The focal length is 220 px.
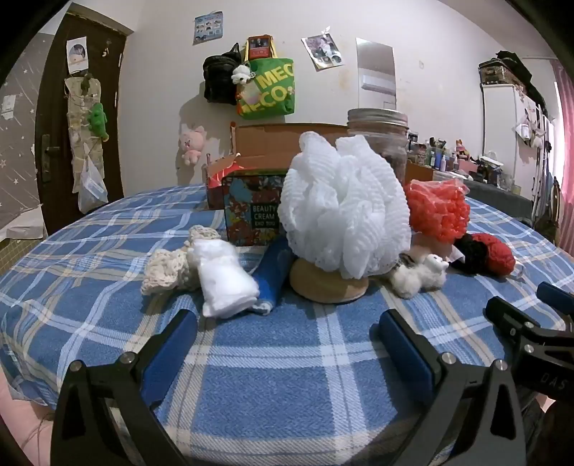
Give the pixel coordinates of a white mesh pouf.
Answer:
(344, 207)

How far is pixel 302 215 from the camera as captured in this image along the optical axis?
0.112m

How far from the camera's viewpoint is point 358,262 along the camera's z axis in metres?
0.106

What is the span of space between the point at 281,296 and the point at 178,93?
1600 millimetres

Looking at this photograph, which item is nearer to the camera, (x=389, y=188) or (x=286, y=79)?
(x=389, y=188)

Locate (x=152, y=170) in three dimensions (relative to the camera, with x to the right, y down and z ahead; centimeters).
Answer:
(-97.5, -56.3, 129.9)

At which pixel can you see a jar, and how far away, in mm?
[381, 128], 147 mm

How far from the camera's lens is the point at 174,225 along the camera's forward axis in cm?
24.0

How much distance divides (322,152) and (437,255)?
0.128 m

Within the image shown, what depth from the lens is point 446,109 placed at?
114.2 cm

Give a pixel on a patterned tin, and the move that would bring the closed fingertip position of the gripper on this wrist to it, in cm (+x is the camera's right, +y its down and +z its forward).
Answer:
[252,210], offset (-2.9, -6.6, 4.5)

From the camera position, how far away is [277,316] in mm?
118

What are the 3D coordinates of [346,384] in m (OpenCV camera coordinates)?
(0.025, 0.057, 0.078)

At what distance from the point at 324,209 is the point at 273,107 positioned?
120.2 centimetres

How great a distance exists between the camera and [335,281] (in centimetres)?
12.6

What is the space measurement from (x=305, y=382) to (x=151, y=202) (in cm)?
43.0

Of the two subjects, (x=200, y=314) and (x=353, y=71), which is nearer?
(x=200, y=314)

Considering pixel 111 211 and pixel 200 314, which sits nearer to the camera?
pixel 200 314

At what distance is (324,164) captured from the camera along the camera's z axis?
0.116 m

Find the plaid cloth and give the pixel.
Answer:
(287, 376)

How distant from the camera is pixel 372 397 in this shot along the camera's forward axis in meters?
0.071
